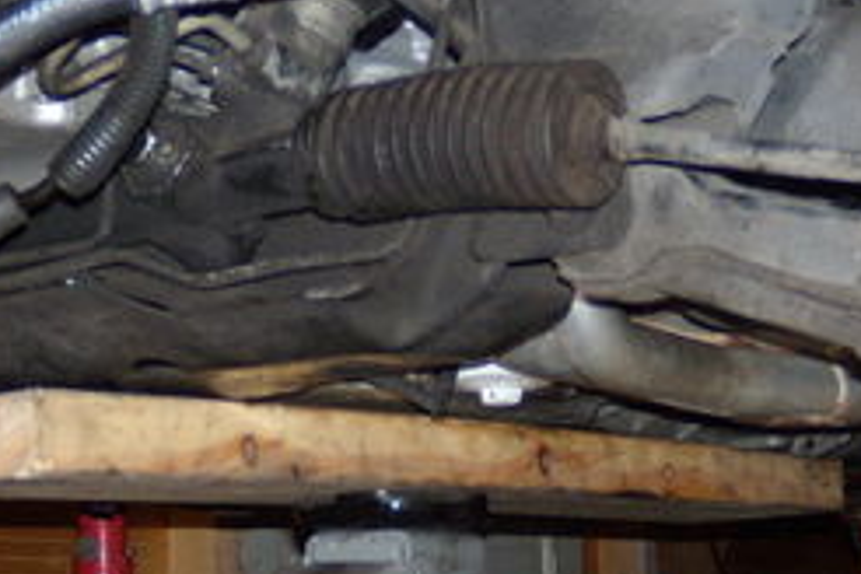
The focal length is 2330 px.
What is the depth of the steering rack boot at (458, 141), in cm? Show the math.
Edges: (294, 147), (614, 131)
Actual size: about 13.6 cm
Size in the image = sqrt((614 - 294)^2 + (147 - 131)^2) = 320 px
Depth = focal length * actual size / size in the image = 2330 * 13.6 / 320 = 99.0 cm
